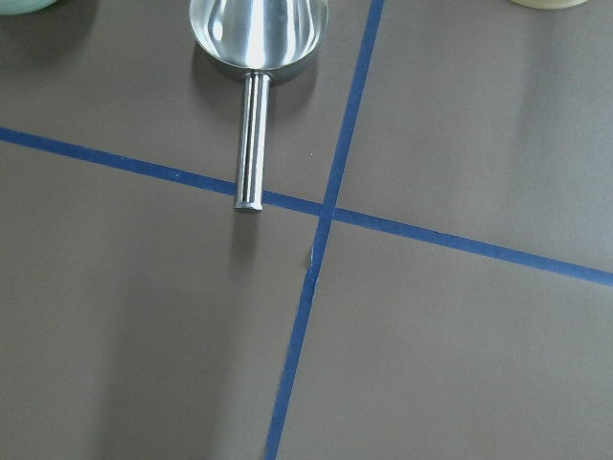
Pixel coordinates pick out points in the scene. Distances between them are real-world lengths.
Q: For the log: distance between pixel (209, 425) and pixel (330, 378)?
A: Approximately 9.7 centimetres.
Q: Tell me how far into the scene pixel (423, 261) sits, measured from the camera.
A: Its depth is about 34.4 centimetres.
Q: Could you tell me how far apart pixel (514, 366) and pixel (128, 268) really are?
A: They're about 30.4 centimetres apart.
